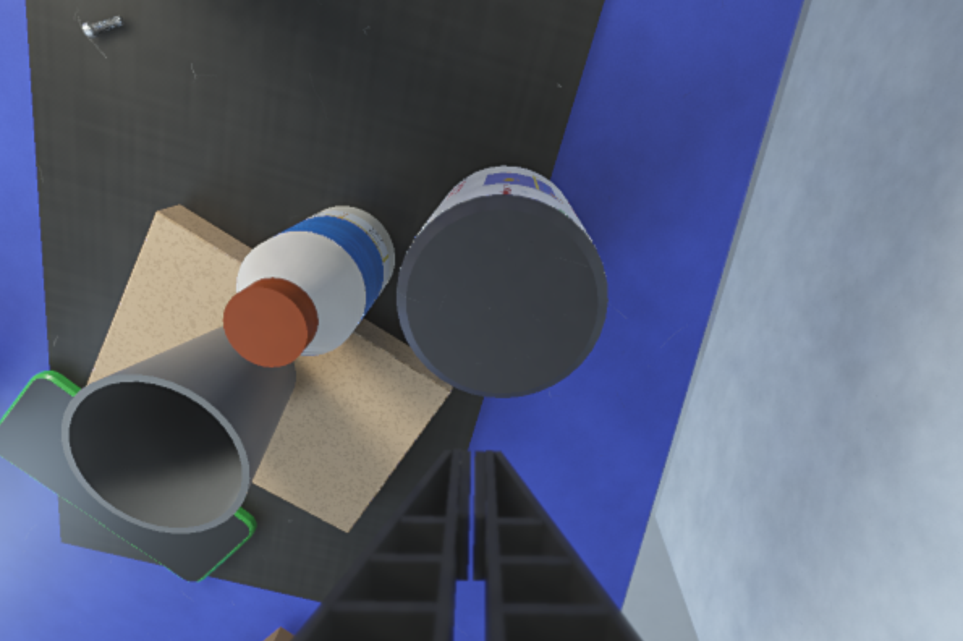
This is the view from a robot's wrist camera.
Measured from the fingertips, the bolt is 28.7 centimetres away.
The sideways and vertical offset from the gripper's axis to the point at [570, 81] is 4.4 centimetres to the right and 9.3 centimetres up.
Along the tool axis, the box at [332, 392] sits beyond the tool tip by 19.2 centimetres.
